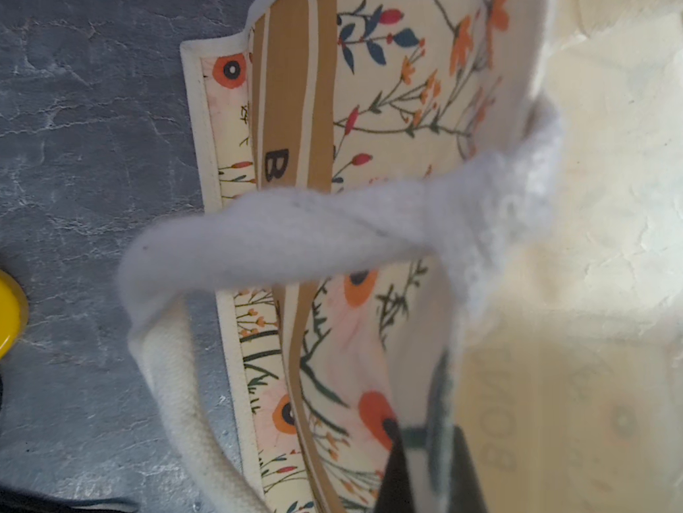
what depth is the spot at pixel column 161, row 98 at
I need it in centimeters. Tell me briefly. The depth of the spot at pixel column 161, row 98 is 30.6 cm.
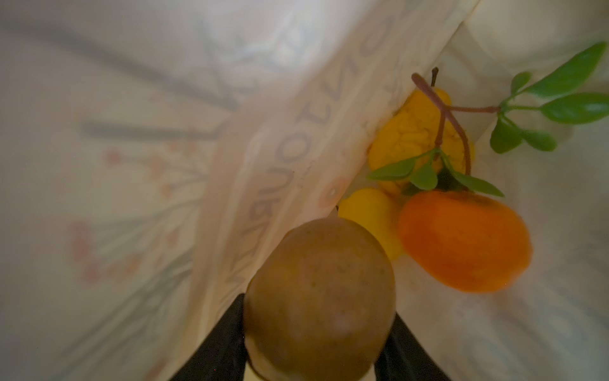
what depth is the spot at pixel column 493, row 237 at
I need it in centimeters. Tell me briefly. The depth of the spot at pixel column 493, row 237 is 10.6 cm.
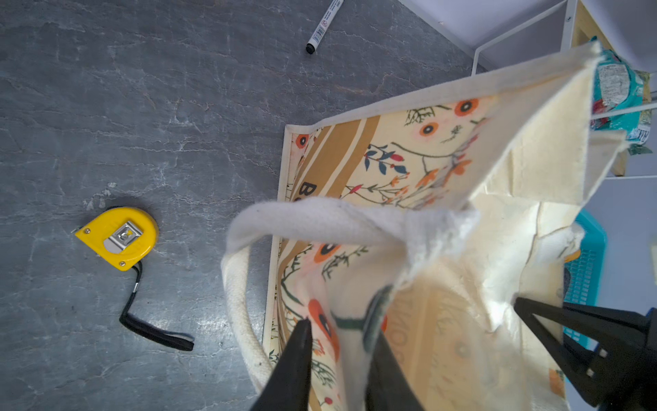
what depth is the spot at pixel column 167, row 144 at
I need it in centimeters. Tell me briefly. The depth of the spot at pixel column 167, row 144 is 28.1 cm.
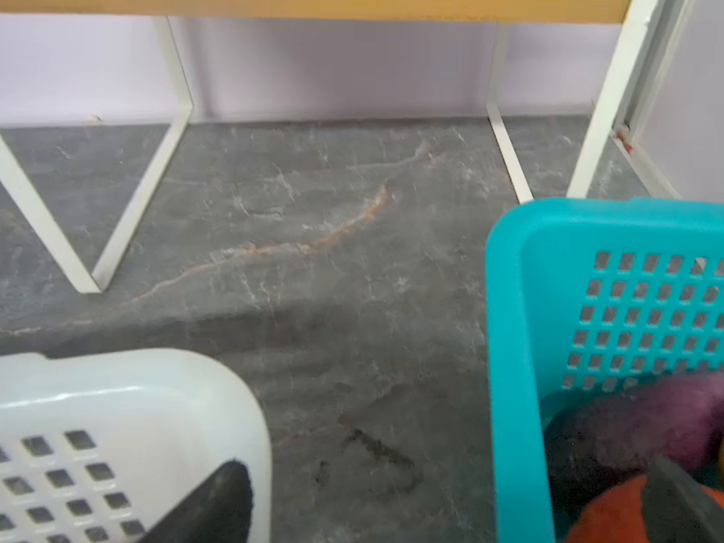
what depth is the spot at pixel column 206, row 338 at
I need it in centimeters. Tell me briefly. The depth of the spot at pixel column 206, row 338 is 27.5 cm.
